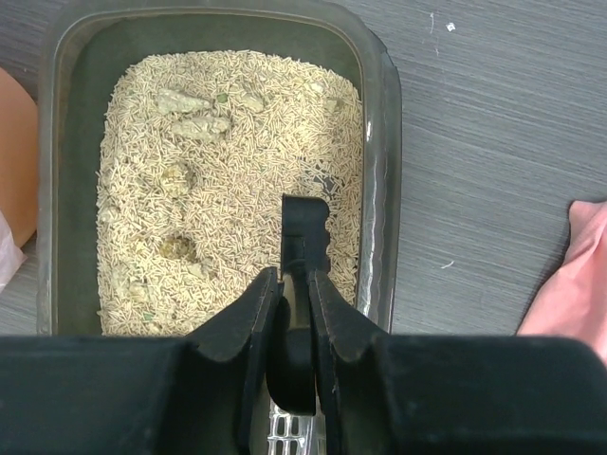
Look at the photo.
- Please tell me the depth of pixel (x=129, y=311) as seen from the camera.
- Approximately 32.0 cm
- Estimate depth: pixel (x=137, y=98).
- Approximately 31.7 cm
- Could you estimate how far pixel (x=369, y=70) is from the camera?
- Approximately 21.9 cm
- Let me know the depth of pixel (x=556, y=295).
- Approximately 30.7 cm
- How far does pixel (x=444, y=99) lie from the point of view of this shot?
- Approximately 32.7 cm
